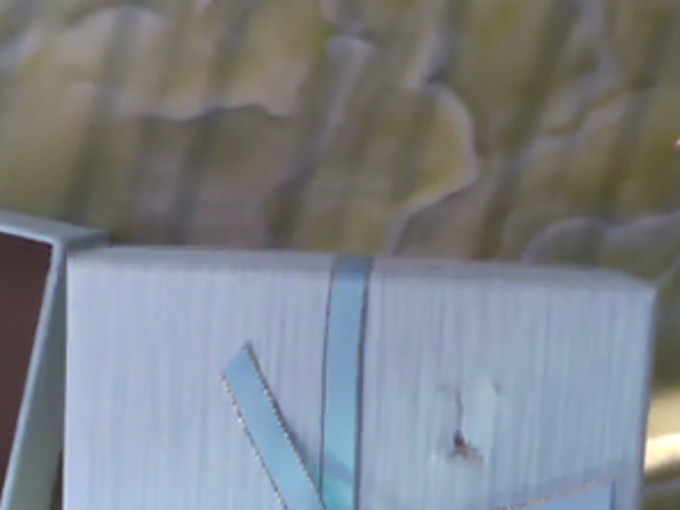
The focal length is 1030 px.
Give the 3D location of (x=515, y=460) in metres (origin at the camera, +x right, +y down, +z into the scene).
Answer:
(0.030, 0.035, 0.174)

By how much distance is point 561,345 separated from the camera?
0.173 m

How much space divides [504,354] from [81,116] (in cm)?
25.8

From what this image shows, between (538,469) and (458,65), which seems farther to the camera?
(458,65)

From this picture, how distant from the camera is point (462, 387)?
174mm

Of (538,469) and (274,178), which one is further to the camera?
(274,178)

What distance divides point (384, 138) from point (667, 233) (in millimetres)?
114

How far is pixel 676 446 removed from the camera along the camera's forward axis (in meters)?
0.400

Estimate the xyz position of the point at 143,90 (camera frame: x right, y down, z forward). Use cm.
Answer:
(-7.2, -6.0, 39.0)

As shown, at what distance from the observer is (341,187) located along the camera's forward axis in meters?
0.392

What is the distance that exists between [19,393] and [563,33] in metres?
0.246

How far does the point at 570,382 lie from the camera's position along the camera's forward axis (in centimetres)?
17.3

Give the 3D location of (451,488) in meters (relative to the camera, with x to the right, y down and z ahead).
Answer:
(0.019, 0.040, 0.175)

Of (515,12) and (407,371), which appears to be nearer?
(407,371)

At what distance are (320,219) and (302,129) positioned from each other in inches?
1.34

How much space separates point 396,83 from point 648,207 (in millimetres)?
107

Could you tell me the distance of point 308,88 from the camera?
39.0cm

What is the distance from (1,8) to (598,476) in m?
0.300

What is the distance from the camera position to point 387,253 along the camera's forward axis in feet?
1.289

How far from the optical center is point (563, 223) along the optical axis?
393mm

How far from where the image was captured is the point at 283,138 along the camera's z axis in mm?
391
